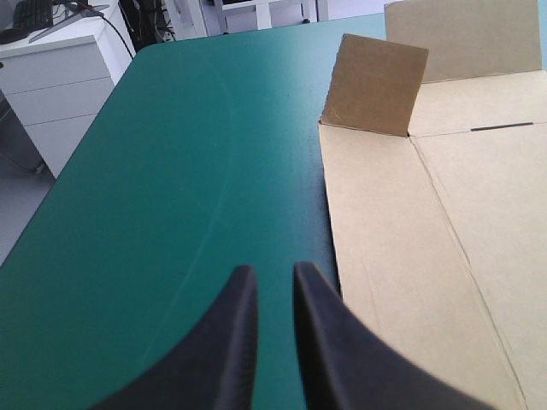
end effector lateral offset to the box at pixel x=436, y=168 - Right: 16 cm.
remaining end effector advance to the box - 27 cm.
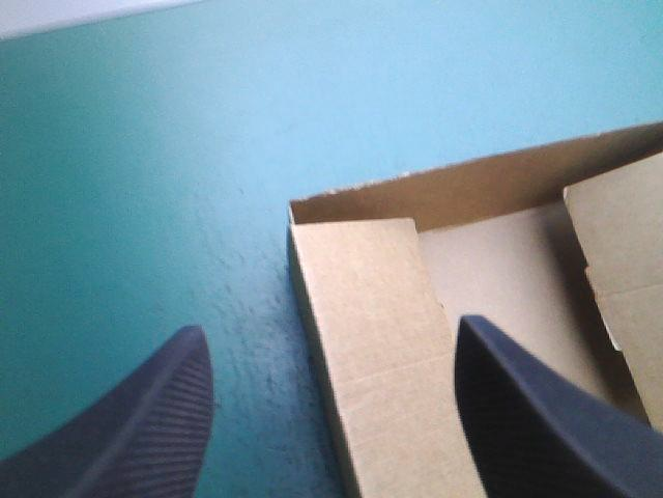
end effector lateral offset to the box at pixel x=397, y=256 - Right: 5 cm.
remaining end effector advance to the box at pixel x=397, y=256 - 20 cm.
